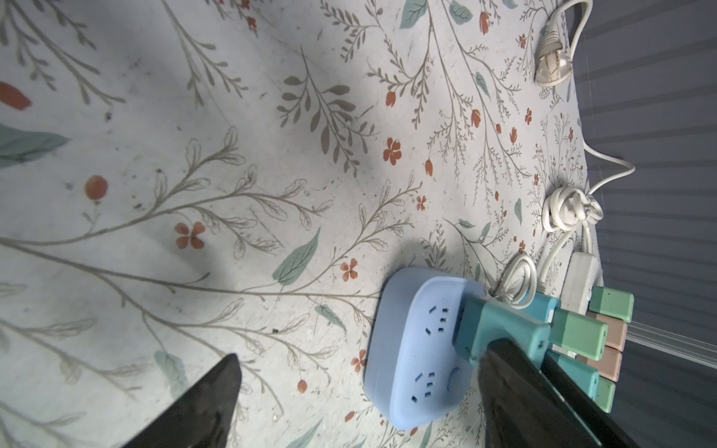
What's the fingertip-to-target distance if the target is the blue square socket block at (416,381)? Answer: It's 3.6 inches.
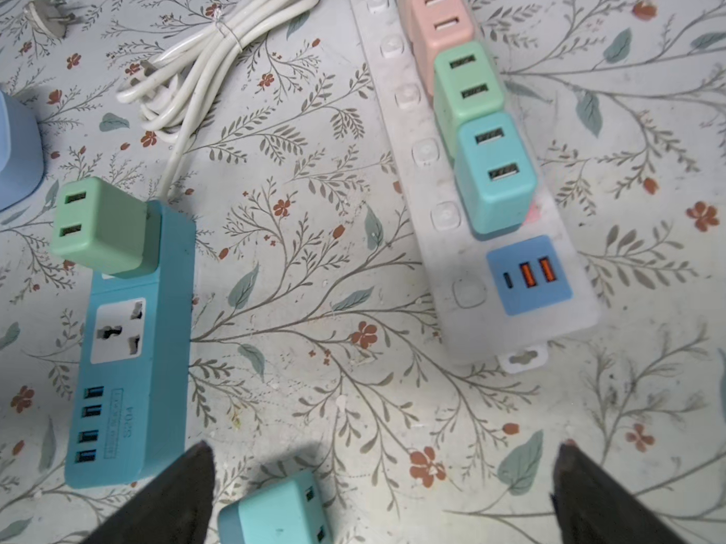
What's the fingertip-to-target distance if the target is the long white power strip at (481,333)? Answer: It's 3.9 inches.
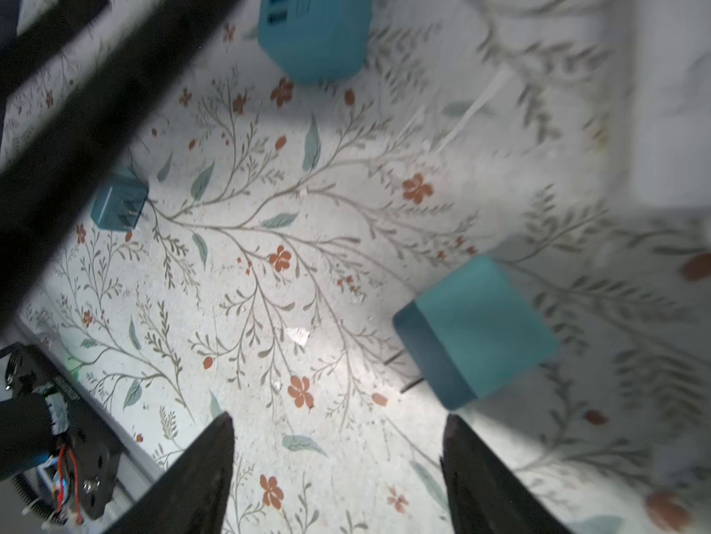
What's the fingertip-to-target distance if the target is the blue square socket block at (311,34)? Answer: It's 6.2 inches.
